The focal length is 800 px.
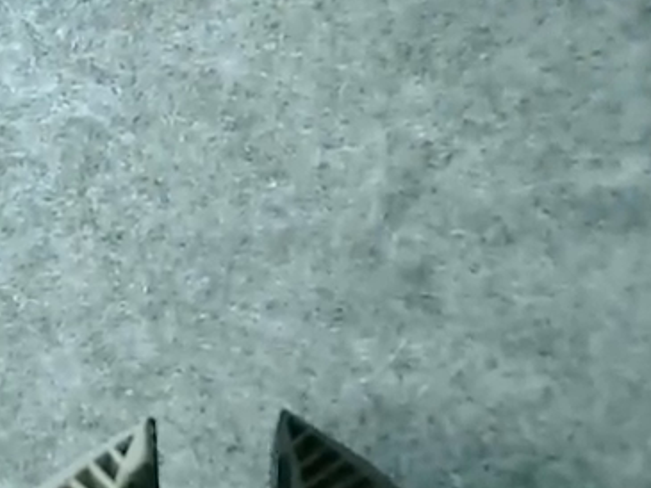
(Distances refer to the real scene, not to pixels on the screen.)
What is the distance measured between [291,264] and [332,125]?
0.096ft

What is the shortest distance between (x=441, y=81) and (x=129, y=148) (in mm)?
66

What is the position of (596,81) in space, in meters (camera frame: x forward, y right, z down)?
(0.156, 0.049, -0.029)

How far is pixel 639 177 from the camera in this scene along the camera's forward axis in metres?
0.15

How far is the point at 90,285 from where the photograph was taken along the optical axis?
16.6cm

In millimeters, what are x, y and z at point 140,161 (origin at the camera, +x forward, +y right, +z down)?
(170, -39, -18)

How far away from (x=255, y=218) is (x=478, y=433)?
2.33 inches

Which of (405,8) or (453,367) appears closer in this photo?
(453,367)

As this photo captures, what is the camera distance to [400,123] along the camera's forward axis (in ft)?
0.53

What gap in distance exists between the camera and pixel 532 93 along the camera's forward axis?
158 millimetres

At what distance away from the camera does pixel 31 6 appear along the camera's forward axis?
0.609 feet

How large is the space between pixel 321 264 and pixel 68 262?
0.06 m

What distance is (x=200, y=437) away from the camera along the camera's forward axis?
153 millimetres

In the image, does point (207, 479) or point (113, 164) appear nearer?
point (207, 479)

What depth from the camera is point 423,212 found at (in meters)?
0.16

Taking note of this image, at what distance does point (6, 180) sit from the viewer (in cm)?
17.5

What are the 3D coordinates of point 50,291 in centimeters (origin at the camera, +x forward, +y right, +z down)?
(16.7, -5.8, 1.0)

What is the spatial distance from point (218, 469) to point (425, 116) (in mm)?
79

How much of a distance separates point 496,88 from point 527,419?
0.06 metres

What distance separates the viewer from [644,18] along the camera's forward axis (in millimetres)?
157

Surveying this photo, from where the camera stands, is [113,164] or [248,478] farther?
[113,164]
